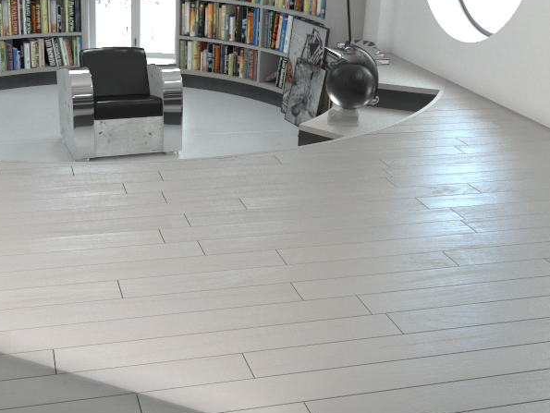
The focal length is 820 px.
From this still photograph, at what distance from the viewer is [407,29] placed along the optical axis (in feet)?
21.0

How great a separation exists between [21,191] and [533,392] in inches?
87.2

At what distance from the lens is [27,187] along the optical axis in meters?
3.55

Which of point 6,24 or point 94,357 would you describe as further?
point 6,24

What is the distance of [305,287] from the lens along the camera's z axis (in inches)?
112

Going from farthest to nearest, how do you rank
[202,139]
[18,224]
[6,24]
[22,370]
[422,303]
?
[6,24] > [202,139] > [18,224] > [422,303] > [22,370]

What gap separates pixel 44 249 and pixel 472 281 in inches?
61.0

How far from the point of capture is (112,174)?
376 centimetres

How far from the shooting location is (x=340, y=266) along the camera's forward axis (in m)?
3.02

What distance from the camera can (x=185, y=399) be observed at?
222 cm

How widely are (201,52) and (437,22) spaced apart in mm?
2766

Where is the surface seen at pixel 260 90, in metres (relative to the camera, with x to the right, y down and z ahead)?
(-0.14, -1.10, 7.70)

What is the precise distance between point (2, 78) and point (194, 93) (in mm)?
1835

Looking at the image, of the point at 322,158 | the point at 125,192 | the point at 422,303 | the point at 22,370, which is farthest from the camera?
the point at 322,158

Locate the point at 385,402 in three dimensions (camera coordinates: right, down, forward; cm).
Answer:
(30, 53, 227)

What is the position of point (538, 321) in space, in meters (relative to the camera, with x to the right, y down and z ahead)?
(0.85, 0.37, 2.74)

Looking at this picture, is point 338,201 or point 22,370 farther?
point 338,201

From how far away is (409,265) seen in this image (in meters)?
3.06

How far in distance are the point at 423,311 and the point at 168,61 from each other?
6099 millimetres

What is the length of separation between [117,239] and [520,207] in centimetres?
177

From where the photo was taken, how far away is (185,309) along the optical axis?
266 cm

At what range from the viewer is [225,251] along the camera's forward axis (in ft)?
10.1

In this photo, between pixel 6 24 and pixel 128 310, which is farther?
pixel 6 24
